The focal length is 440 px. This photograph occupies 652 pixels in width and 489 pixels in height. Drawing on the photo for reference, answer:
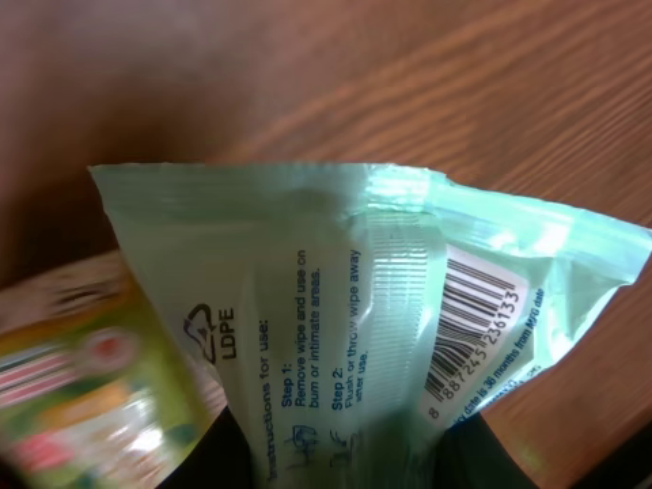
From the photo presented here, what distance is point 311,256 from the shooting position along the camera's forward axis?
0.074 m

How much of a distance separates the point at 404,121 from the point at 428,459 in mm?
159

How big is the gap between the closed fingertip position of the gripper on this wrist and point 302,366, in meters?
0.029

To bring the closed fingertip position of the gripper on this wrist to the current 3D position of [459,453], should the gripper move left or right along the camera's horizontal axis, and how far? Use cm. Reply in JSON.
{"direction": "right", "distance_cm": 1.8}

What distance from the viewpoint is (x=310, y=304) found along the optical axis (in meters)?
0.072

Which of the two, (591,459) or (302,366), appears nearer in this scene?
(302,366)

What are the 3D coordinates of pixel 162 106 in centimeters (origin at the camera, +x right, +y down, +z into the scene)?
(-6.1, -5.1, 16.4)

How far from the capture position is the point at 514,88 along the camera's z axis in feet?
0.695

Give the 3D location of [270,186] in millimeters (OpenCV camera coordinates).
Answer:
(-11, -11, 88)

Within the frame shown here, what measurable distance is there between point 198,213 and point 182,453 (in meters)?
0.116

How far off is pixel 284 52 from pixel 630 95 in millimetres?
197

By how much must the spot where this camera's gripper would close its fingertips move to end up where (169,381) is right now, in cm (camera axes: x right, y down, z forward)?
(-5.7, 1.4, 6.2)

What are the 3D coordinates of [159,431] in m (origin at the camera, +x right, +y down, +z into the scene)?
(-0.060, 0.067, 0.159)

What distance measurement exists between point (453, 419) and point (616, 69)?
0.239 metres

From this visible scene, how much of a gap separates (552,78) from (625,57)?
0.050 m

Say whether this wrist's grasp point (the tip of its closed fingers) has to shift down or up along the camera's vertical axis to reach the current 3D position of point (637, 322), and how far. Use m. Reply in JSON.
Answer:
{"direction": "down", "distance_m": 0.023}

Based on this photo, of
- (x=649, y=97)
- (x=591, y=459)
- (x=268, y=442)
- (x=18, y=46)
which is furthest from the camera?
(x=591, y=459)

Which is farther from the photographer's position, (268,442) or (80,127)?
(80,127)

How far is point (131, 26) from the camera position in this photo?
153 mm

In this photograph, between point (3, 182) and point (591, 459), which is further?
point (591, 459)

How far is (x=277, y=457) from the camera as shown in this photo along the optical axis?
0.231ft

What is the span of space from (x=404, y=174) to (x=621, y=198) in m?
0.239

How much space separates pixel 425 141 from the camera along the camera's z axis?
0.672ft

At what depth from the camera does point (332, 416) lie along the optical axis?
0.071m

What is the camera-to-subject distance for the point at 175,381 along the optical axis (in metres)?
0.159

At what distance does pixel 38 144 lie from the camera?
0.155 m

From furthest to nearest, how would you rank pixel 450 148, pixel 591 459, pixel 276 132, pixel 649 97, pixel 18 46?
pixel 591 459
pixel 649 97
pixel 450 148
pixel 276 132
pixel 18 46
